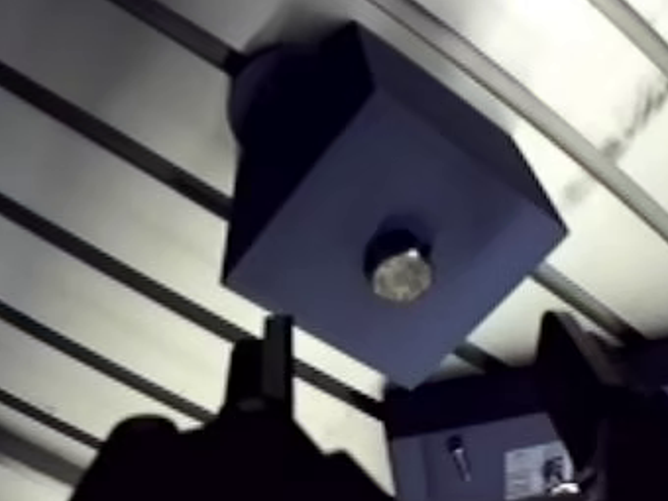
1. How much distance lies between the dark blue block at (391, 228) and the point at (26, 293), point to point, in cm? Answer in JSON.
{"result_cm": 17.4}
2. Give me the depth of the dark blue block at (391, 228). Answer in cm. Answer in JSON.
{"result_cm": 21.3}
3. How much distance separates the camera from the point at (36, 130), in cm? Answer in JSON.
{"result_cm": 26.5}
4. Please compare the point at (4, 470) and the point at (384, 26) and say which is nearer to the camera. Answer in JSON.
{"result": "point at (384, 26)"}
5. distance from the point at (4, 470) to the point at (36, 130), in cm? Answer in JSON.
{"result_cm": 18.6}
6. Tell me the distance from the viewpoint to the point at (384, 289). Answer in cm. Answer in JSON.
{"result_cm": 21.4}
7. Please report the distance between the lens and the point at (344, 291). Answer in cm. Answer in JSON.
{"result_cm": 22.3}
